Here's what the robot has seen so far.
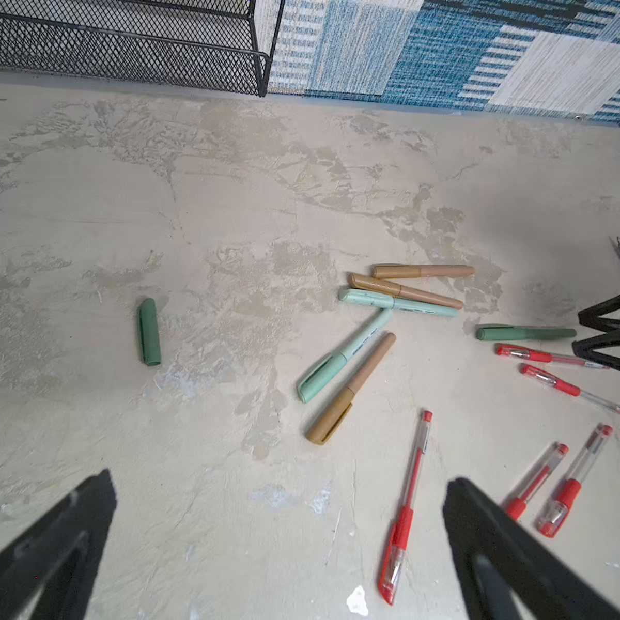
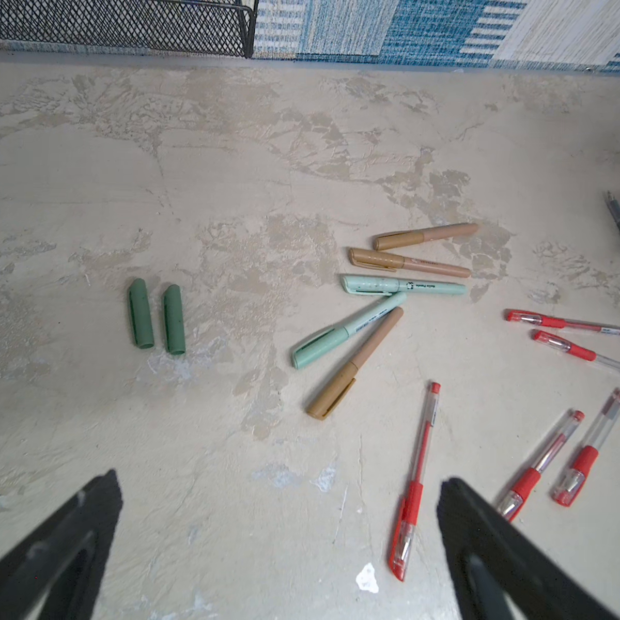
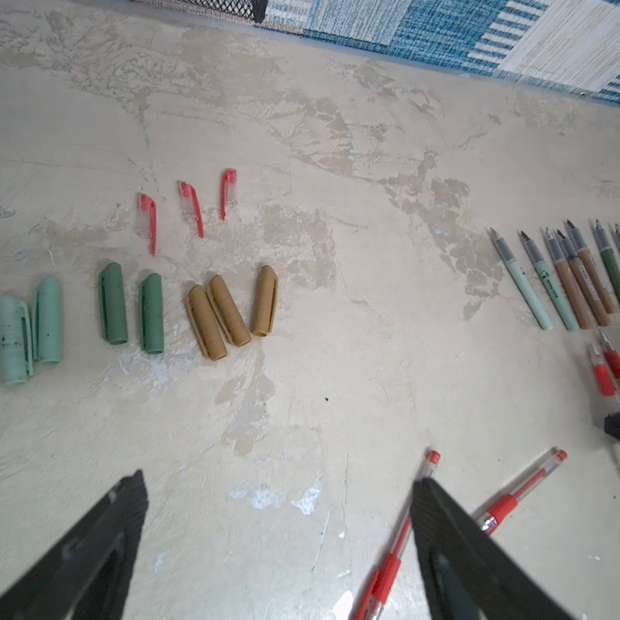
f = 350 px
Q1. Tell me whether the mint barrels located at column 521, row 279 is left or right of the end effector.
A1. right

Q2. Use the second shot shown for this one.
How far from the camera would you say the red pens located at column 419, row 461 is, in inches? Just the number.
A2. 11.6

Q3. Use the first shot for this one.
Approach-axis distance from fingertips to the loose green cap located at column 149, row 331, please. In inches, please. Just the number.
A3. 8.0

